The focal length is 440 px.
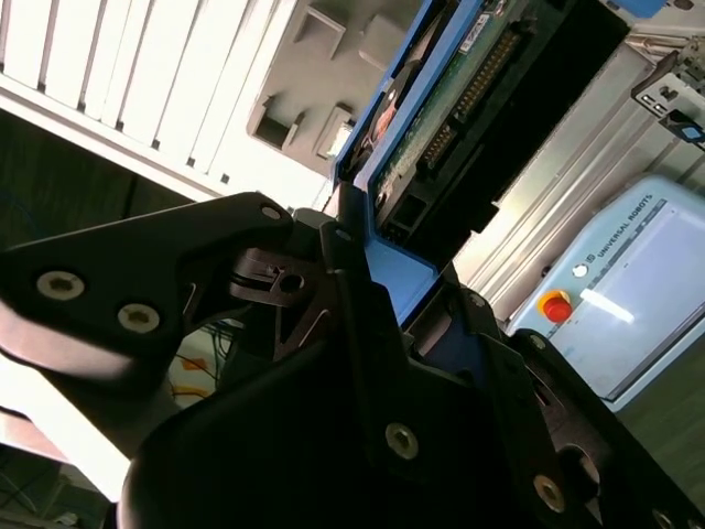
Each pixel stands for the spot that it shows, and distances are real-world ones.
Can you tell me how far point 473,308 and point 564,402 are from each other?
0.107 feet

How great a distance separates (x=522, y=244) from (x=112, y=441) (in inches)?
20.29

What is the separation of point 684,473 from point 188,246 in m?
2.71

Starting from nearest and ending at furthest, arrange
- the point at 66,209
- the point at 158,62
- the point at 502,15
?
the point at 502,15, the point at 158,62, the point at 66,209

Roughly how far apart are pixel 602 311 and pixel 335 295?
52.6 centimetres

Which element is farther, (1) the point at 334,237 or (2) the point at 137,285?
(1) the point at 334,237

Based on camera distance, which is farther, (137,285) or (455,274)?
(455,274)

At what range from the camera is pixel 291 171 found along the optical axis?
47.6 cm

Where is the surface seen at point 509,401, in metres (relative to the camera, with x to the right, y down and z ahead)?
(0.031, 0.028, 0.086)

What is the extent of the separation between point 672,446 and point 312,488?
2.51 metres

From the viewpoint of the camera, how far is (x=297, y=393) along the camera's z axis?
0.07m

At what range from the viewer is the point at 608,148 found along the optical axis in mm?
456

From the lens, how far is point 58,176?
1.34 meters

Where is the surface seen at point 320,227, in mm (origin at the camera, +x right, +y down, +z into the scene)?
(-9, -9, 120)

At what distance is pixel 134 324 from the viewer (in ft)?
0.22

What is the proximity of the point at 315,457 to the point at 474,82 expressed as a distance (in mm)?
99

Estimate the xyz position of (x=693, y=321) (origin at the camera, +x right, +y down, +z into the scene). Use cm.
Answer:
(41.8, 7.3, 52.7)

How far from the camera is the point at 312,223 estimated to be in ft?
0.41

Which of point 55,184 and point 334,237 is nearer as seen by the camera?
point 334,237

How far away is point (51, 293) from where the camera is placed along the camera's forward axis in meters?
0.07

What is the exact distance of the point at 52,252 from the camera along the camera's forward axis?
0.07 metres

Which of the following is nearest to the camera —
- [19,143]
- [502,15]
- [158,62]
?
[502,15]

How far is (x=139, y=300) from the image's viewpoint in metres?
0.07
